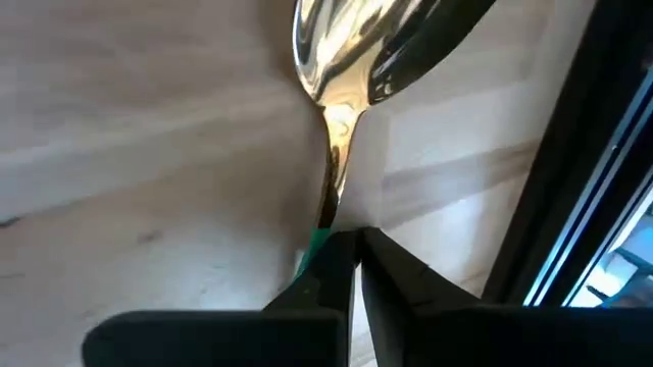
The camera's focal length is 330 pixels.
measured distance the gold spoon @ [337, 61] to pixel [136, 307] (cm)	7.1
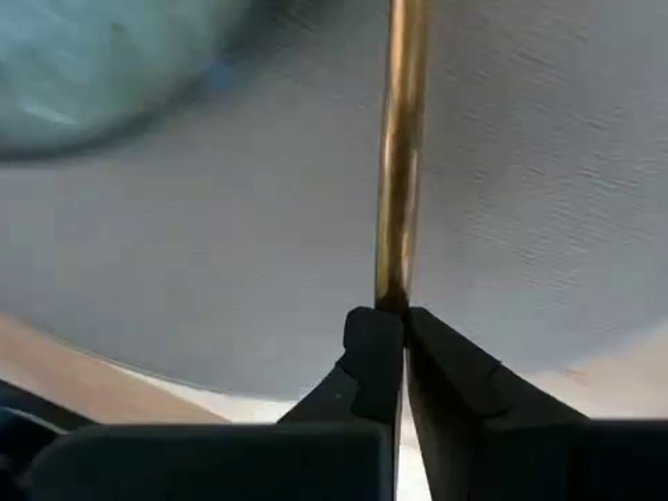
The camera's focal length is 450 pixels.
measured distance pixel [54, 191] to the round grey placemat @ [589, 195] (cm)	16.5
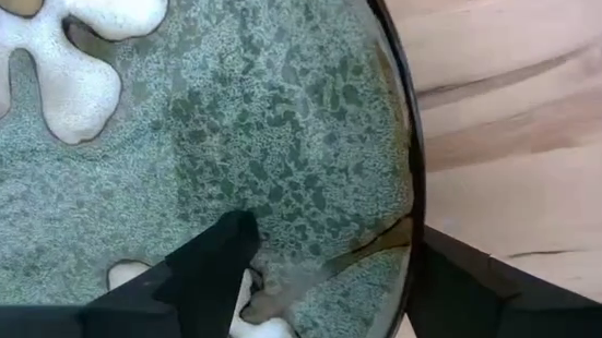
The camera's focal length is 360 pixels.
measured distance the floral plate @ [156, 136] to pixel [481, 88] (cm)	8.3
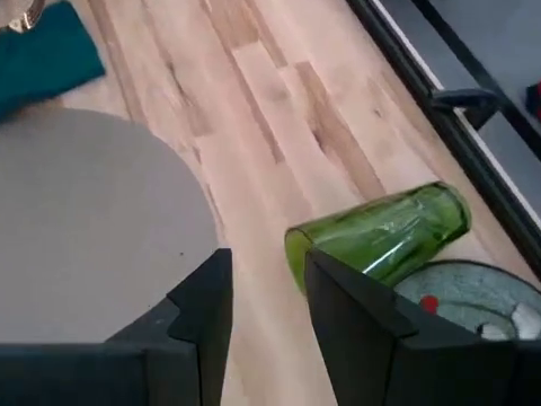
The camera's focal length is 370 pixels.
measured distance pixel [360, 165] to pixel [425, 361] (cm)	39.1
